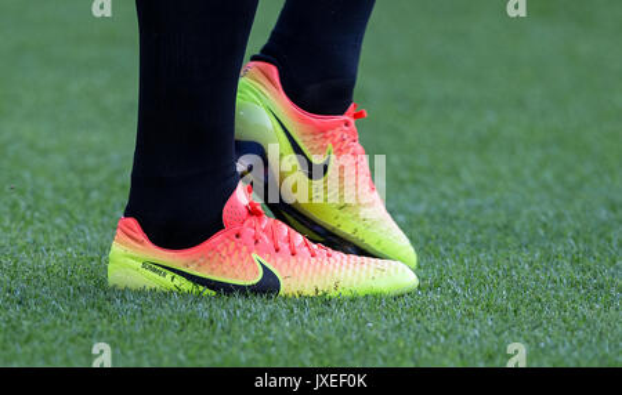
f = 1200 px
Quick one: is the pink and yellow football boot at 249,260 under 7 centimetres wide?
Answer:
no
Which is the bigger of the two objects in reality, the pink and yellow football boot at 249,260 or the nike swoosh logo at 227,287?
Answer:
the pink and yellow football boot
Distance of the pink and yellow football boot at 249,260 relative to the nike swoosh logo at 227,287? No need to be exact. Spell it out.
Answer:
three centimetres
